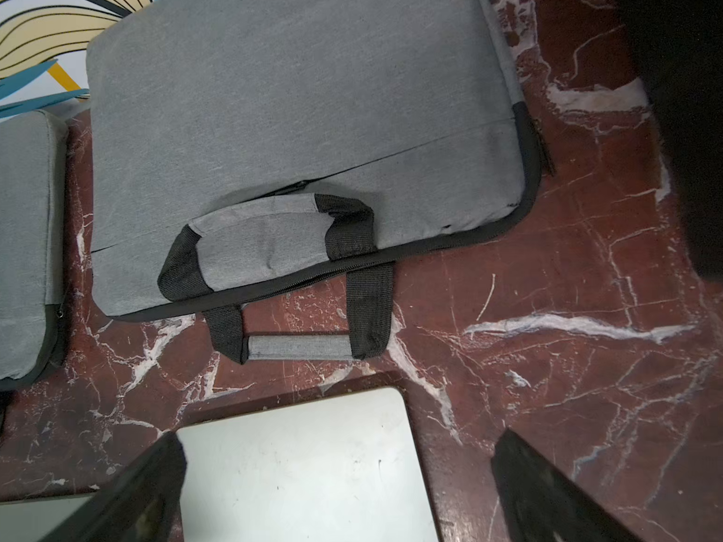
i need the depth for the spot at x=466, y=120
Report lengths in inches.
8.9 inches.

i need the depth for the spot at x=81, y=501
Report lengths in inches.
11.5 inches.

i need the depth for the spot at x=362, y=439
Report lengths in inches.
9.4 inches.

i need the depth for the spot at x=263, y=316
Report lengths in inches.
11.0 inches.

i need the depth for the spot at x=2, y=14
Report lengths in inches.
11.2 inches.

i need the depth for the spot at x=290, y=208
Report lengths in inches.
9.7 inches.

